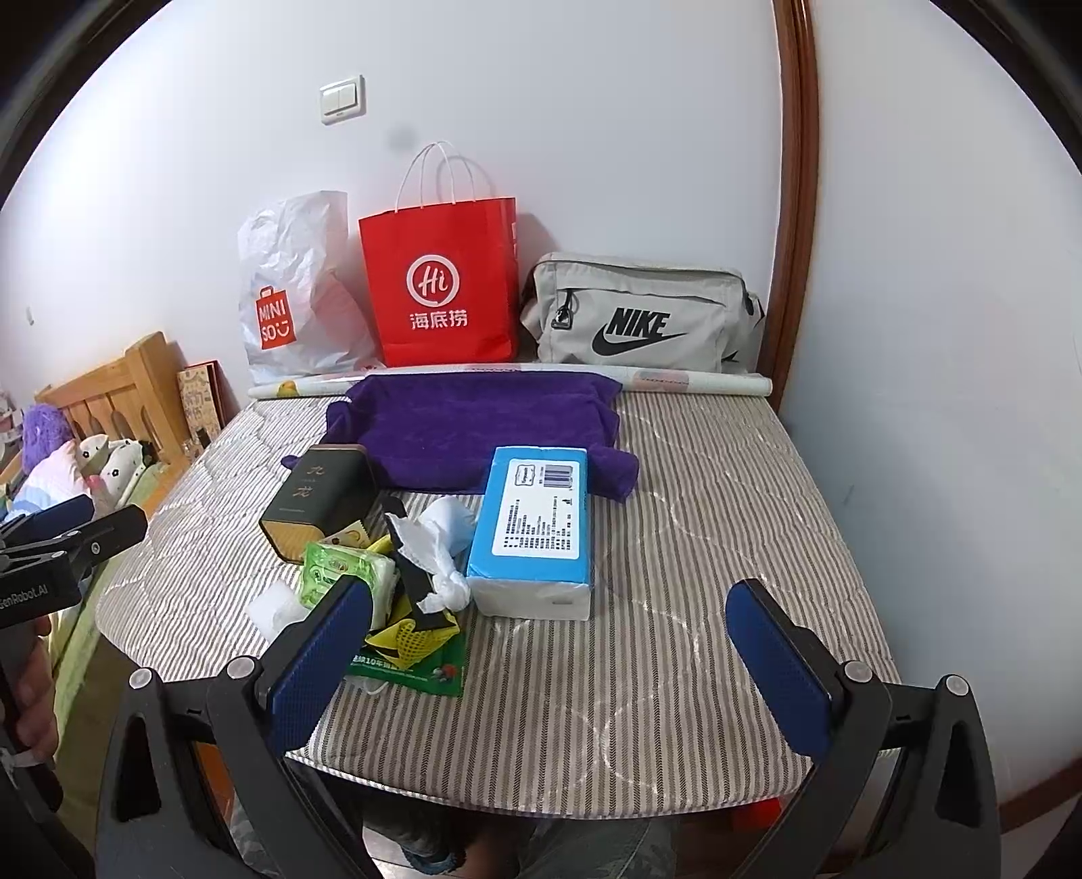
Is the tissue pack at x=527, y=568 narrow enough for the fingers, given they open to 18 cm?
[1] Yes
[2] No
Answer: [1] Yes
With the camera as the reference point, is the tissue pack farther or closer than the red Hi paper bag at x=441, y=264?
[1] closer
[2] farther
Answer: [1] closer
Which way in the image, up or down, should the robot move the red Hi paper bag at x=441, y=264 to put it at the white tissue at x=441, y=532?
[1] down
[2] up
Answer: [1] down
